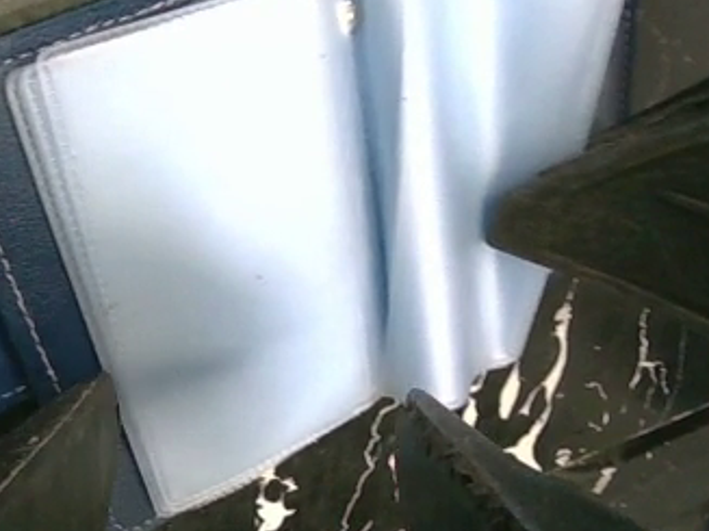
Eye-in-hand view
<question>The spot at pixel column 530, row 124 — depth in inches?</question>
<answer>roughly 8 inches</answer>
<question>What's the distance from my viewpoint to the spot at pixel column 293, row 345 in inches?</question>
<answer>roughly 7 inches</answer>
<question>i need the depth for the spot at pixel column 530, row 384
I need it in inches.</question>
<answer>roughly 10 inches</answer>
<question>Judging from the image, how far is the spot at pixel column 530, row 384 from the spot at pixel column 530, row 124 in inches?</question>
<answer>roughly 3 inches</answer>
